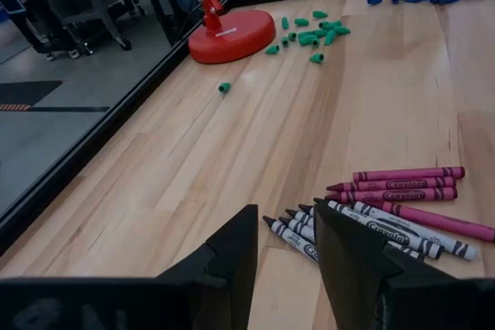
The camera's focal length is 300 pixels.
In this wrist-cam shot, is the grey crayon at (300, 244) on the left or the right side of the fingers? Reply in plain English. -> Hmm, right.
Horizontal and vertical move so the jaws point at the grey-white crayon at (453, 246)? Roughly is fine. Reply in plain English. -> Approximately 107 mm to the right and 53 mm down.
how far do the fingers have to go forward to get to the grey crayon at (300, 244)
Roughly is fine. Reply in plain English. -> 82 mm from the fingertips.
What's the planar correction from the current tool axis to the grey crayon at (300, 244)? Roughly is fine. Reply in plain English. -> The sideways and vertical offset from the gripper's axis to the grey crayon at (300, 244) is 15 mm to the right and 66 mm down.
